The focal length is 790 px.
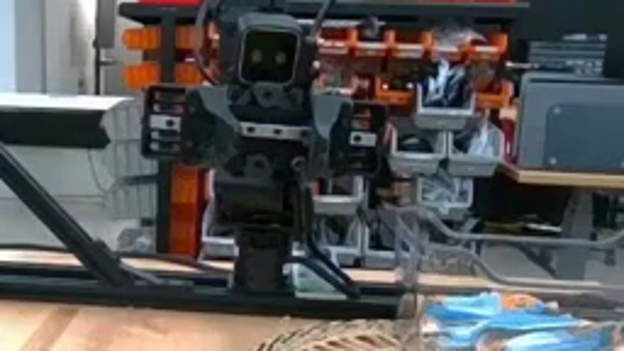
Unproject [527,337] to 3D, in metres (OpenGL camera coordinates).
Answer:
(0.167, -0.130, -0.659)

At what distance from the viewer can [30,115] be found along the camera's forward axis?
3953mm

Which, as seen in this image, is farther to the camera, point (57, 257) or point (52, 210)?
point (57, 257)

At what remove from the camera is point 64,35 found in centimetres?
530.2

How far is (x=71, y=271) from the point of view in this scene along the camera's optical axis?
31.49 inches

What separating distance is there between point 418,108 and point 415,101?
0.127 feet

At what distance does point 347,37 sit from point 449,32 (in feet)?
0.968

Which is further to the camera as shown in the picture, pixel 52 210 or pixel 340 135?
pixel 52 210

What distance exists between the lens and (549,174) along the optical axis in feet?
7.912

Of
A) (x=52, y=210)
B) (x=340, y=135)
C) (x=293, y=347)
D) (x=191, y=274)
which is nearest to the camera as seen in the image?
(x=340, y=135)

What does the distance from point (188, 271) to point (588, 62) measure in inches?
179.60

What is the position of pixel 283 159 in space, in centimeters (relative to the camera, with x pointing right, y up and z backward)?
(-2.4, 1.1, -62.4)

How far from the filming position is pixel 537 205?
2.677 metres

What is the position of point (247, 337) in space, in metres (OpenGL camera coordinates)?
(-0.059, -0.146, -0.705)

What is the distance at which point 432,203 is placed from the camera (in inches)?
98.95

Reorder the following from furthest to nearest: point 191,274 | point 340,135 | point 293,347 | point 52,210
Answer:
point 191,274
point 52,210
point 293,347
point 340,135

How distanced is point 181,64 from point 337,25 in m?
0.692

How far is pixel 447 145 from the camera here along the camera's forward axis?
2459mm

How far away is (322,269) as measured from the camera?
818 millimetres

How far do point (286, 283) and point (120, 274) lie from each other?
0.166 metres

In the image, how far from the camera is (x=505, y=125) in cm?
253.9

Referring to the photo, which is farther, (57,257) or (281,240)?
(57,257)

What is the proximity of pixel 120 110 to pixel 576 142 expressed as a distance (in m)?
1.637
